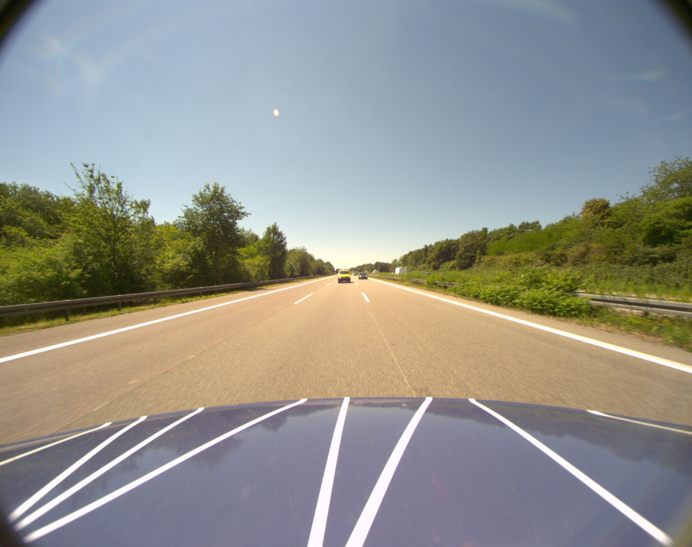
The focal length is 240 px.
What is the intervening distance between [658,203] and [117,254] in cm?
4784

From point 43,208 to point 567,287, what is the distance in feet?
148

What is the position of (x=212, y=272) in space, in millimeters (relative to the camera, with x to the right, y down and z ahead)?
(-14642, -359, 26288)

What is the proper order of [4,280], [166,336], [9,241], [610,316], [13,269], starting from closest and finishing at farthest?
[166,336], [610,316], [4,280], [13,269], [9,241]

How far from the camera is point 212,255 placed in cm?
2603

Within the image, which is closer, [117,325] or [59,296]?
[117,325]

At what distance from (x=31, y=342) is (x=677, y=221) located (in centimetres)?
4406

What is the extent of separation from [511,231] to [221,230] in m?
74.9

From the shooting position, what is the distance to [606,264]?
93.8 ft

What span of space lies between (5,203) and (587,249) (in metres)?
61.8

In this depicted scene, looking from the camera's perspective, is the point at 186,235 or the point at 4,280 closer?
the point at 4,280

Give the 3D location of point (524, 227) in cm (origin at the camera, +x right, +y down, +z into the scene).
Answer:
(4785, -1302, 6577)

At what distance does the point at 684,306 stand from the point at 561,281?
3049mm

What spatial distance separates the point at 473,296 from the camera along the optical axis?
41.6 ft

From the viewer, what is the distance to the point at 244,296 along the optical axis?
18058mm

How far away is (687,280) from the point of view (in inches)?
816

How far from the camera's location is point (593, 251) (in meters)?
31.4

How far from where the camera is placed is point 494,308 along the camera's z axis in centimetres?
1036

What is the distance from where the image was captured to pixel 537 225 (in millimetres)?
63284

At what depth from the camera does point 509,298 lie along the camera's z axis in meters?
9.60

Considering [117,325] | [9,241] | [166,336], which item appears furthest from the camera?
[9,241]

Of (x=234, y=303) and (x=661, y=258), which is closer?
(x=234, y=303)

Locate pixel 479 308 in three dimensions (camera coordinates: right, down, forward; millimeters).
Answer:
(5615, 1363, 10364)
